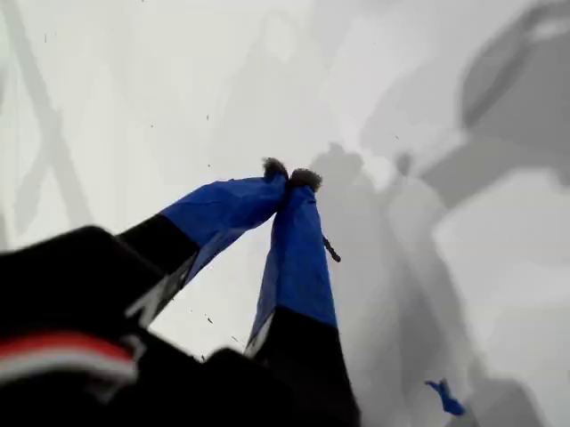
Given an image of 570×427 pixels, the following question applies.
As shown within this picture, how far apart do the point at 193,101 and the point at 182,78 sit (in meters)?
0.016

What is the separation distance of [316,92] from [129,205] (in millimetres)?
166

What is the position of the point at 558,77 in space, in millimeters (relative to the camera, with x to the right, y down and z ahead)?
(74, -37, 118)

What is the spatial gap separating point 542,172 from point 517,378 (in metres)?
0.064

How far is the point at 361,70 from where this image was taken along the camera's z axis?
6.23 inches

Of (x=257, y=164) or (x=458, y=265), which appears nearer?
(x=458, y=265)

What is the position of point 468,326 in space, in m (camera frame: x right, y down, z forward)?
(0.061, 0.037, 0.144)

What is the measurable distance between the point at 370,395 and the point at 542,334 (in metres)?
0.070

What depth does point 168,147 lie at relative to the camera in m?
0.251

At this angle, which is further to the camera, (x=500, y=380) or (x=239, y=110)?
(x=239, y=110)

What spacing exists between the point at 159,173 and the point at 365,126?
144 mm

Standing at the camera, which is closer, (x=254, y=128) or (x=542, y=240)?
(x=542, y=240)

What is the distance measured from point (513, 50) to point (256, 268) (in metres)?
0.136

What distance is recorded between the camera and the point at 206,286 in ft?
0.768

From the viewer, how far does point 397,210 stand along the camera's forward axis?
0.156m

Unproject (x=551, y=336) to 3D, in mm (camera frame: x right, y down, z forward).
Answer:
(79, 36, 128)

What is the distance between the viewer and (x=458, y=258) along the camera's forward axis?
0.143m

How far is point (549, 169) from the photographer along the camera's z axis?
0.122 m

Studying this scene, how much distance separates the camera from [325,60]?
6.61 inches

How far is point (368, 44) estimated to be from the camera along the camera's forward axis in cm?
15.5

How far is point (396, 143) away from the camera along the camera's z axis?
0.153 meters
